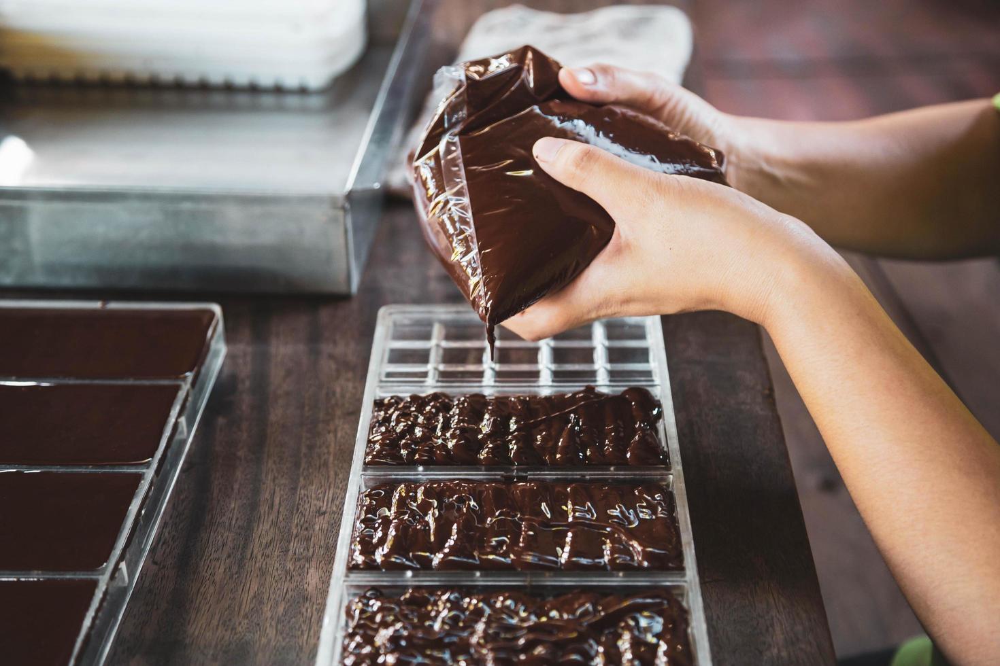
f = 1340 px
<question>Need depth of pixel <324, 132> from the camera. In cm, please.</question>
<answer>73.8</answer>
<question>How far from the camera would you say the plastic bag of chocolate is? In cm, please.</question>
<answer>55.9</answer>
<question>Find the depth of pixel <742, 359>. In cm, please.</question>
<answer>63.4</answer>
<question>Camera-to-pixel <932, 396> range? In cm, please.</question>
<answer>51.5</answer>
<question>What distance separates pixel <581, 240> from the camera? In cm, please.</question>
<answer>55.9</answer>
